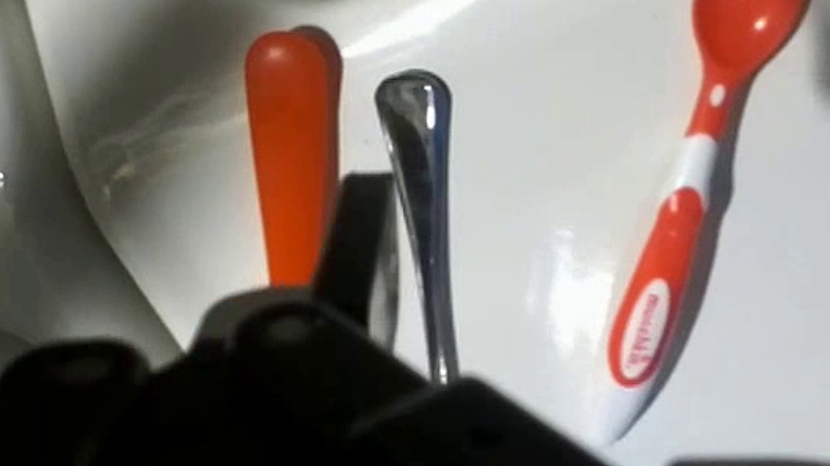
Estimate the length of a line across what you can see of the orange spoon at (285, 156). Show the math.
True size ≈ 2.3 cm
Endpoints: (253, 156), (338, 156)
Size in pixels = 338 - 253 = 85 px
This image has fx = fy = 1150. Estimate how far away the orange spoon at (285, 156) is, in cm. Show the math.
Depth = focal length * true size / size in pixels = 1150 * 2.3 / 85 = 31.1 cm
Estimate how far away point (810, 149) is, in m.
0.302
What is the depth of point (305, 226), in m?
0.328
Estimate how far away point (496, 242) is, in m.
0.327
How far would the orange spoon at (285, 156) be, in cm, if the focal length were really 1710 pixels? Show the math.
Depth = focal length * true size / size in pixels = 1710 * 2.3 / 85 = 46.3 cm
